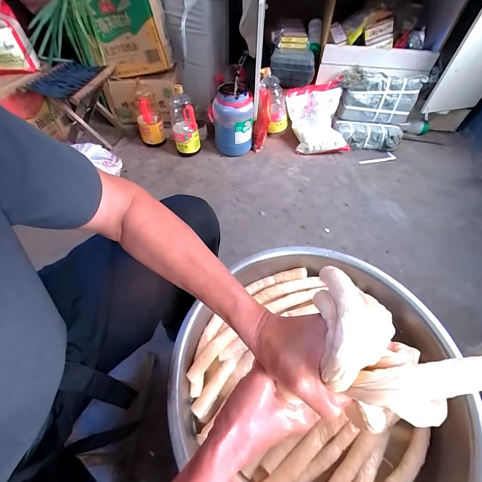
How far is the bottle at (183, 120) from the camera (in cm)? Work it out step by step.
Endpoints: (175, 84), (191, 155)
Actual size ≈ 31.0 cm
Apparent size = sqrt((191 - 175)^2 + (155 - 84)^2) = 73 px
Focal length ≈ 260 px
Depth = focal length * actual size / apparent size = 260 * 31.0 / 73 = 110.4 cm
